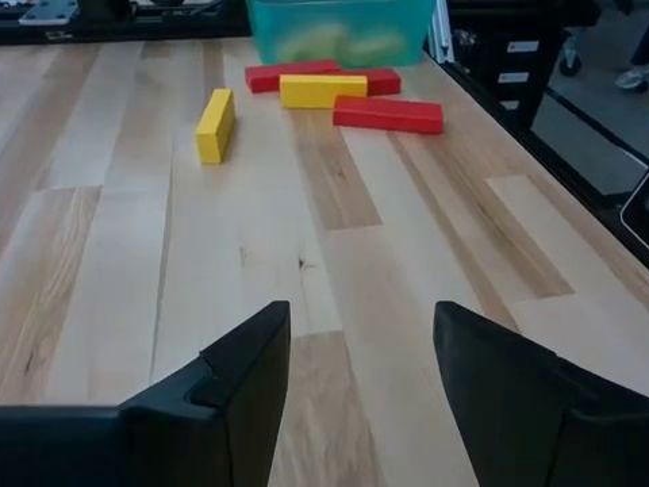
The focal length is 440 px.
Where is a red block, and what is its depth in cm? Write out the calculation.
Location: (381, 114)
Edges: (334, 110), (442, 119)
Apparent span = √((442 − 334)² + (119 − 110)²) = 108 px
Actual span ≈ 8.7 cm
Depth = focal length × actual span / apparent span = 440 × 8.7 / 108 = 35.4 cm
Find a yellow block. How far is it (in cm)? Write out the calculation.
Location: (310, 89)
Edges: (280, 91), (367, 91)
Apparent span = 367 − 280 = 87 px
Actual span ≈ 7.5 cm
Depth = focal length × actual span / apparent span = 440 × 7.5 / 87 = 37.9 cm
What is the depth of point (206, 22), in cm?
50.6
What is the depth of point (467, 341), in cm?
8.7
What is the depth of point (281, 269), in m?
0.242
